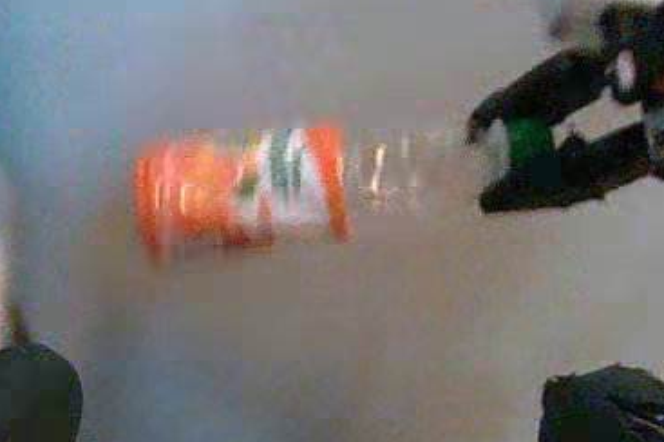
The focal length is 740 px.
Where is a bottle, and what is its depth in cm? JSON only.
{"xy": [265, 187], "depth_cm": 33.5}
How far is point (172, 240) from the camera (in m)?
0.35
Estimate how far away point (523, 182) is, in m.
0.30
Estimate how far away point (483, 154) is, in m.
0.31
